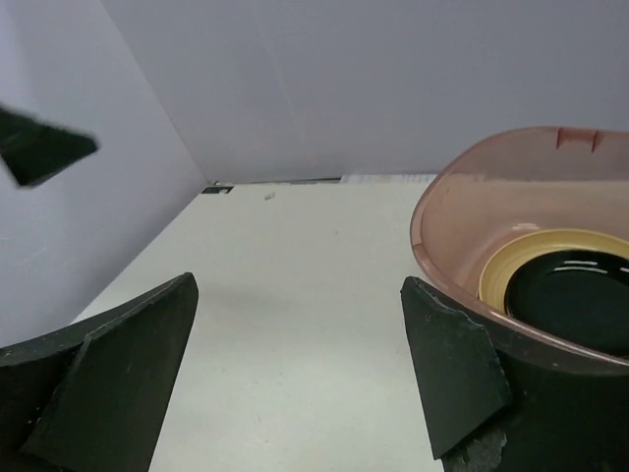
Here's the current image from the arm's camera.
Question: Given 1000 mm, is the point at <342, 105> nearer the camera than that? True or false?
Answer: true

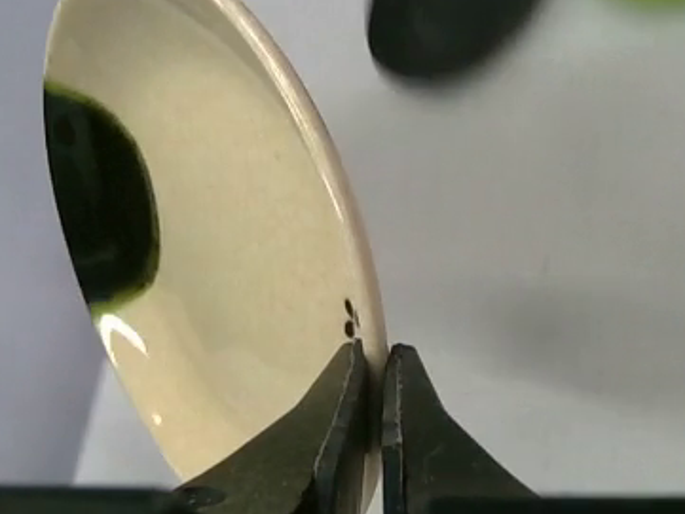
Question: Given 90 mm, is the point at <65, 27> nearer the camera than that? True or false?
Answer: false

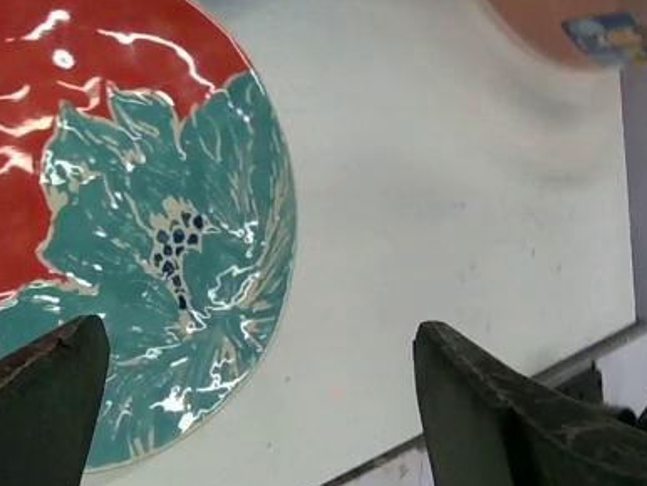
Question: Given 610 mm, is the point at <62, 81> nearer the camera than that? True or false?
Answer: true

